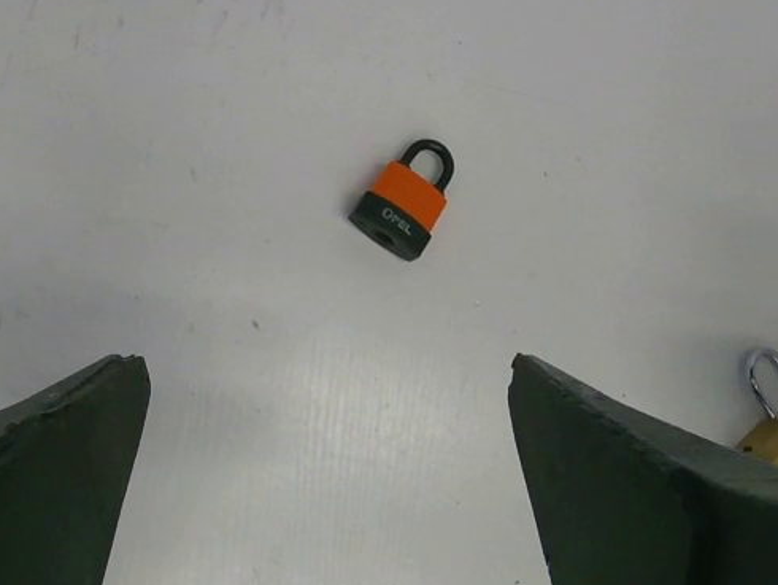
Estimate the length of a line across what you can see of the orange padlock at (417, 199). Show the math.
Real size ~ 4.1 cm
Edges: (381, 173), (439, 214)
Size in the image = sqrt((439 - 381)**2 + (214 - 173)**2) = 71 px
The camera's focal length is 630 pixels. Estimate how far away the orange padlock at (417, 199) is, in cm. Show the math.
Distance from the camera = focal length * real size / size in the image = 630 * 4.1 / 71 = 36.4 cm
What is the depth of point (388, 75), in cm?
38.0
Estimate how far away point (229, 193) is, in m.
0.352
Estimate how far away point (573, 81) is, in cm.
40.9
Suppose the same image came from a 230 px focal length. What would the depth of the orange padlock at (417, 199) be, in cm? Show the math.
Distance from the camera = focal length * real size / size in the image = 230 * 4.1 / 71 = 13.3 cm
